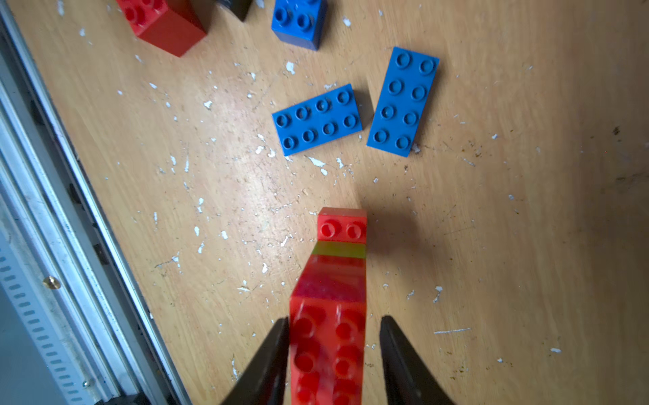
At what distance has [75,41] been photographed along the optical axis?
20.4 centimetres

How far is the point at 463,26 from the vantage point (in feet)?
0.520

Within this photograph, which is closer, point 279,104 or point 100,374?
point 279,104

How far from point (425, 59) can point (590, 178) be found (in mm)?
148

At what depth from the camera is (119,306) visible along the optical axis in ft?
0.884

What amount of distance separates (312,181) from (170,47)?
14.8 centimetres

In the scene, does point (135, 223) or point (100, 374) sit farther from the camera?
point (100, 374)

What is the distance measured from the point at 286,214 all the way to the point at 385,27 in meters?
0.158

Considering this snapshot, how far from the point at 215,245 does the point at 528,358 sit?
0.304 m

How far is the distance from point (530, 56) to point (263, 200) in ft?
0.737

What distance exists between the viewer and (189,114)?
20.1 cm

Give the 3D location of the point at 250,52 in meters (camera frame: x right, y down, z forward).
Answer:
(-0.062, -0.111, 0.183)

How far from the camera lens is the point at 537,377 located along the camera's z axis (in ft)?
0.671

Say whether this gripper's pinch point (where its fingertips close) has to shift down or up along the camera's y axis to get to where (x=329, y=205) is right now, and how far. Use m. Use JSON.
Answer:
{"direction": "up", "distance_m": 0.047}

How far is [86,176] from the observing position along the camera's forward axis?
0.255 meters

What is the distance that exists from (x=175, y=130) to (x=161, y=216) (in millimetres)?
83

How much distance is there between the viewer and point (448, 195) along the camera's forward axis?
0.601 feet

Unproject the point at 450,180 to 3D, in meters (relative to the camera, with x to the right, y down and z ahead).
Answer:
(0.096, -0.015, 0.181)

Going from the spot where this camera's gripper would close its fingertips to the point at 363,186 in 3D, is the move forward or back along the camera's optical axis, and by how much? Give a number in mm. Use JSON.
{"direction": "forward", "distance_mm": 96}

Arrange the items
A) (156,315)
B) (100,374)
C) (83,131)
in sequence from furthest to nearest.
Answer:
(100,374) → (156,315) → (83,131)

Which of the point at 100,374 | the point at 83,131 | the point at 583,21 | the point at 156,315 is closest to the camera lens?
the point at 583,21

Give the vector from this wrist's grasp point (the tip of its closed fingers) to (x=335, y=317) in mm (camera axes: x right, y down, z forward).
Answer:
(2, -8, -7)

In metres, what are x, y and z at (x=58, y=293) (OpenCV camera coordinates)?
(-0.317, 0.102, 0.266)

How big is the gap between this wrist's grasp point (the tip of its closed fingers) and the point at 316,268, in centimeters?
2.6

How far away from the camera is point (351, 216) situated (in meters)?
0.139

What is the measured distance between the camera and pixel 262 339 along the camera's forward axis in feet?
0.791

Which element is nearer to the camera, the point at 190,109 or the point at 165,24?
the point at 165,24
